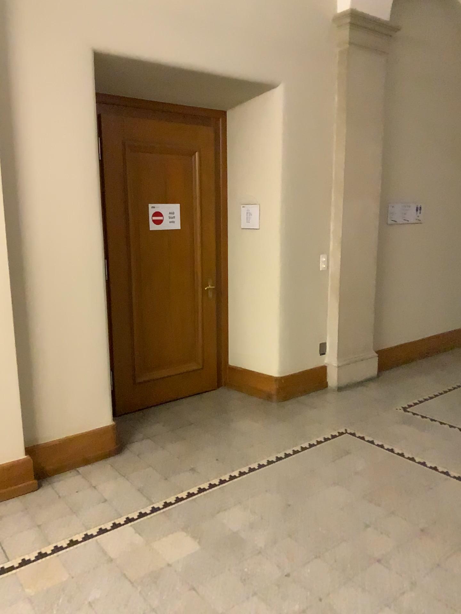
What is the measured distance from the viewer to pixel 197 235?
4.48 meters

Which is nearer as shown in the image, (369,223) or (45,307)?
(45,307)

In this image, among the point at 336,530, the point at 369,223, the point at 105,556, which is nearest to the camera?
the point at 105,556

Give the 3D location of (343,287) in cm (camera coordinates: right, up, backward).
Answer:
(105, 11, -467)

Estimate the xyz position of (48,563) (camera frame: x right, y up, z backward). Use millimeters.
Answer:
(-866, -1259, -2428)

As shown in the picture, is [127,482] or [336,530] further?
[127,482]

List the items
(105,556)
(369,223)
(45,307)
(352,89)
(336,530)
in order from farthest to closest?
(369,223)
(352,89)
(45,307)
(336,530)
(105,556)

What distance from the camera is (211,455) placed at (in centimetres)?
352

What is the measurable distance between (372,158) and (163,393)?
288 cm

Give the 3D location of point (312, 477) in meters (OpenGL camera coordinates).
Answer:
(0.52, -1.12, -3.22)

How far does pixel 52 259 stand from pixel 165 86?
160 cm

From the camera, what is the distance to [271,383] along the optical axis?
4484mm

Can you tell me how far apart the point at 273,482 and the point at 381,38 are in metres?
3.95

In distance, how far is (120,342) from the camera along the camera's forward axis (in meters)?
4.10

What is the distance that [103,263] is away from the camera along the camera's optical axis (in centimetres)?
342

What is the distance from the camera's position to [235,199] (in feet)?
15.0

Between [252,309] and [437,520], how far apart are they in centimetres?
234

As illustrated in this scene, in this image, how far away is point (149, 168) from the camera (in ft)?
13.4

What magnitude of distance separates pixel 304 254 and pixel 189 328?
123cm

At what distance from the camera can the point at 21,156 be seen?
9.63 ft

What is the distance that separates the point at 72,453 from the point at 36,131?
2.03 m

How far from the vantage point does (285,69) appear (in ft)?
13.4

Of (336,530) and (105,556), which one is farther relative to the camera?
(336,530)
